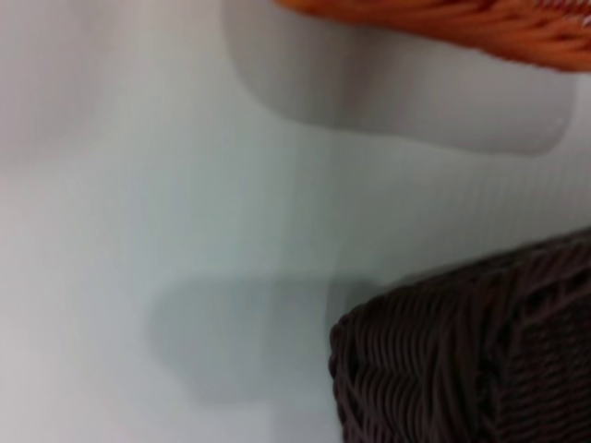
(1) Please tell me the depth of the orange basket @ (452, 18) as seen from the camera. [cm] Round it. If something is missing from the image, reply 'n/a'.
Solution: 16 cm
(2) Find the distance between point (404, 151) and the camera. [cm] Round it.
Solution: 27 cm
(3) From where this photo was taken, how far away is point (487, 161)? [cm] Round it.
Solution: 29 cm
